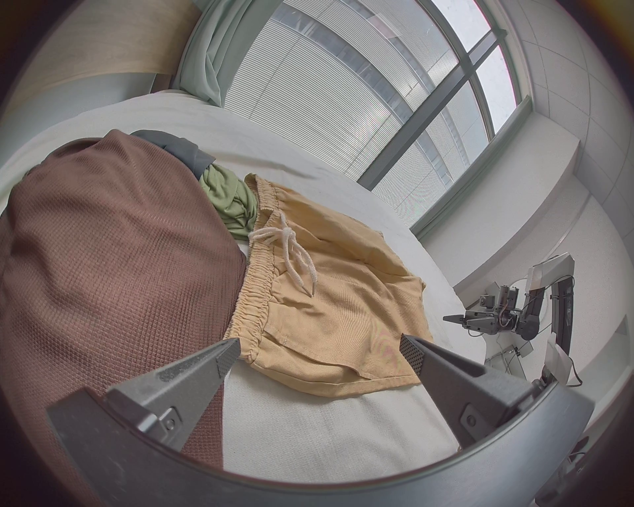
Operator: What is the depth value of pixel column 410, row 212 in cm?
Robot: Around 173.1 cm.
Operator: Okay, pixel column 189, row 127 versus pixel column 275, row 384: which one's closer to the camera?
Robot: Pixel column 275, row 384.
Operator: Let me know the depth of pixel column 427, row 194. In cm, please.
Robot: Around 159.0 cm.
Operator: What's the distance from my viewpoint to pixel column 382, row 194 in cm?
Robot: Around 151.9 cm.
